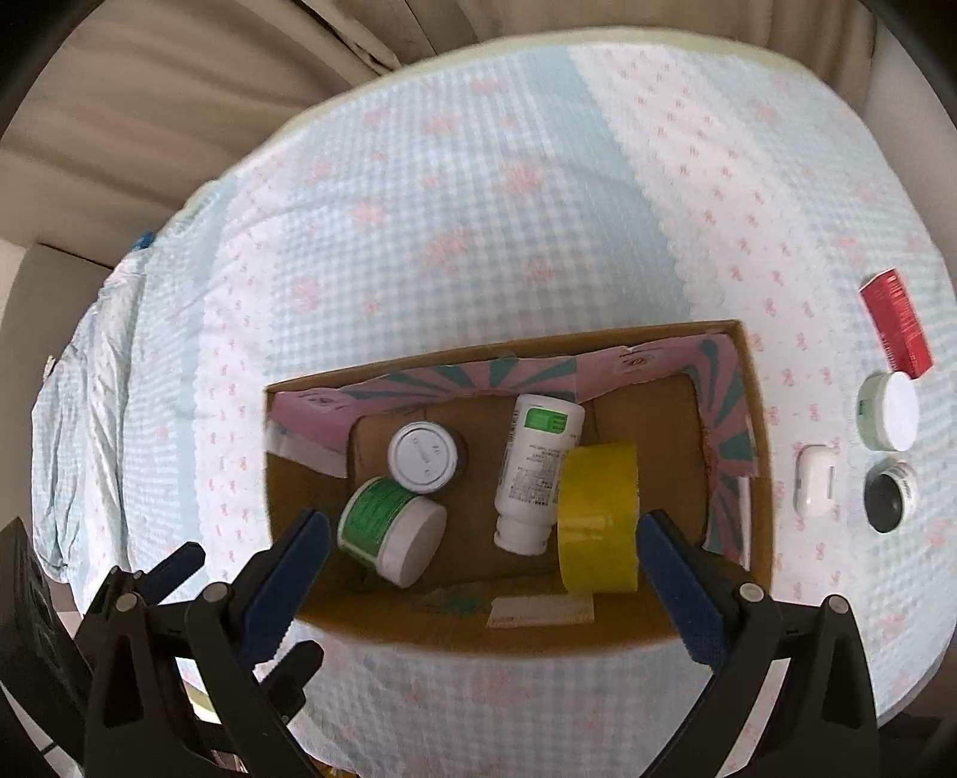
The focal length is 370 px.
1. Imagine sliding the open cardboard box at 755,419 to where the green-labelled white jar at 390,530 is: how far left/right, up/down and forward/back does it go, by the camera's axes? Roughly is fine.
left 8in, down 3in and forward 3in
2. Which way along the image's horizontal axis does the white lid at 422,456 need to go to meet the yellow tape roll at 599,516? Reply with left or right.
right
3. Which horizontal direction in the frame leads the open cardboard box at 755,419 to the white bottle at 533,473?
left
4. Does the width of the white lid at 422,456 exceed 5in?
no
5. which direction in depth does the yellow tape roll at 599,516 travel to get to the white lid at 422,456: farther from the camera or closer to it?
farther
